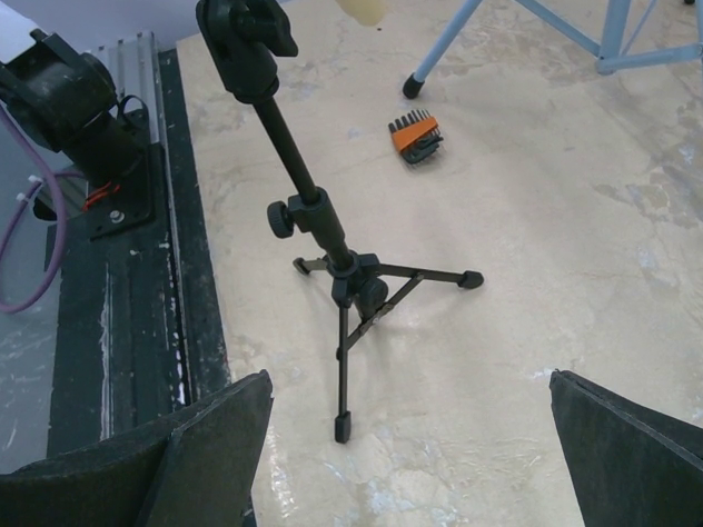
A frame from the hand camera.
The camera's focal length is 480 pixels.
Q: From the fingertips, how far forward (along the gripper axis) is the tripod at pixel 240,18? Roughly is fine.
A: 11 centimetres
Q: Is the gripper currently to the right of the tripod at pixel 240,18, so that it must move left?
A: yes
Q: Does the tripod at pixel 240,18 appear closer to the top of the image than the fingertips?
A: yes
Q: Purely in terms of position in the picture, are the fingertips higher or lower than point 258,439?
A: higher
